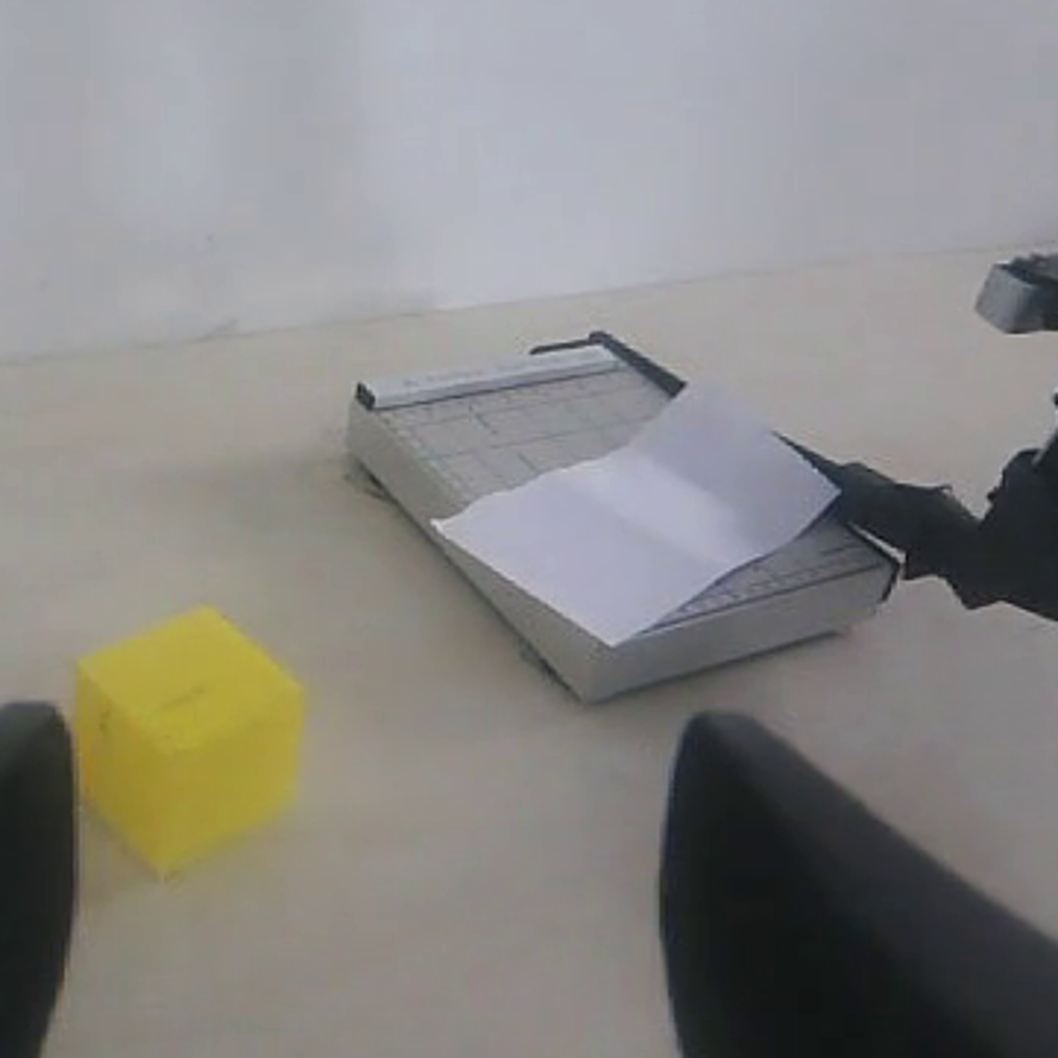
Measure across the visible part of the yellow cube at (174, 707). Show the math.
Actual size: about 8.3 cm
Edge pixels: (137, 637), (242, 833)
Size in pixels = sqrt((242 - 137)^2 + (833 - 637)^2) = 222 px
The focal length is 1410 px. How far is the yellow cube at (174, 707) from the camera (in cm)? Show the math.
Distance from the camera = focal length * actual size / size in pixels = 1410 * 8.3 / 222 = 52.7 cm
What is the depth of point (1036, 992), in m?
0.08
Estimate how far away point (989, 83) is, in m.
1.05
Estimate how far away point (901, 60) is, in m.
1.00
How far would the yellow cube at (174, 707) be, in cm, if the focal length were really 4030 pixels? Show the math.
Distance from the camera = focal length * actual size / size in pixels = 4030 * 8.3 / 222 = 150.7 cm
